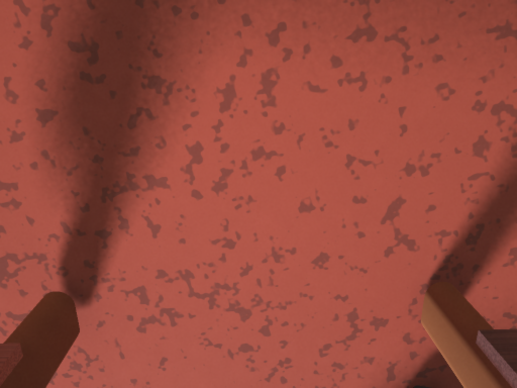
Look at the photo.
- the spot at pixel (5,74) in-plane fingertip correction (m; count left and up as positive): 0.053, 0.057
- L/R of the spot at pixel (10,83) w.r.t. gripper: left
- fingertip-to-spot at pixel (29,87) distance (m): 0.073
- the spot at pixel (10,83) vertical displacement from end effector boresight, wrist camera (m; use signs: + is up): 0.055
